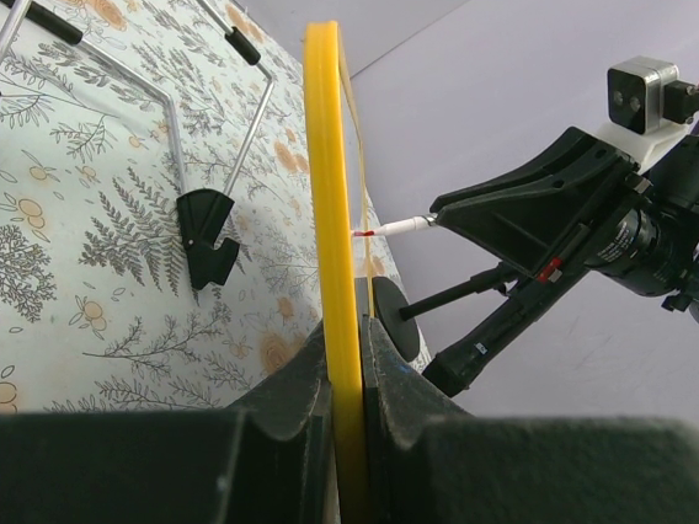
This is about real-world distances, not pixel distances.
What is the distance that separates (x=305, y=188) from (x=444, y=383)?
0.875ft

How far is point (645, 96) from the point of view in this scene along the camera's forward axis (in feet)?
0.995

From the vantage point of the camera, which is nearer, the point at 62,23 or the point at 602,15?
the point at 62,23

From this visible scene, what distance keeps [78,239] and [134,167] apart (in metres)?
0.082

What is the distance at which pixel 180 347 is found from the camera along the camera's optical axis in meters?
0.292

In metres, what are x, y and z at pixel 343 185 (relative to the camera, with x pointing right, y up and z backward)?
(-0.001, 0.014, -0.087)

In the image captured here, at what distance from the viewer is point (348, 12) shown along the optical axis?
2.469 ft

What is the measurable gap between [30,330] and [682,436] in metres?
0.252

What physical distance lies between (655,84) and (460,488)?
351 millimetres

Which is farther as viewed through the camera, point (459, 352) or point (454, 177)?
point (454, 177)

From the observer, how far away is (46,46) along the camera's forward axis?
30.3 centimetres

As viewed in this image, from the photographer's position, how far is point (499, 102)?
749 mm

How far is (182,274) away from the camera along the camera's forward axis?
0.322m

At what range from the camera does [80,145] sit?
0.961ft

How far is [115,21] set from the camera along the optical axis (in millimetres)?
378

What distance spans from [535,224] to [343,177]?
271mm

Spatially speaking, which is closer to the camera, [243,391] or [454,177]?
[243,391]

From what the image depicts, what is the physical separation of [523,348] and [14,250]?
0.631 metres

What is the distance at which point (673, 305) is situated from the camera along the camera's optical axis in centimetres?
36.8

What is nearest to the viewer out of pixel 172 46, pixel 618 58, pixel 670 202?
pixel 670 202

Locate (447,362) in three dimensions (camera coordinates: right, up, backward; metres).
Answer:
(0.103, -0.105, -0.502)

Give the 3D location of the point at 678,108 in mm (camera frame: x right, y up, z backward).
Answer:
(207, 96, -299)

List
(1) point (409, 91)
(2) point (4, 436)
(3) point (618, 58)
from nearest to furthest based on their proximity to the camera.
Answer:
(2) point (4, 436) → (3) point (618, 58) → (1) point (409, 91)
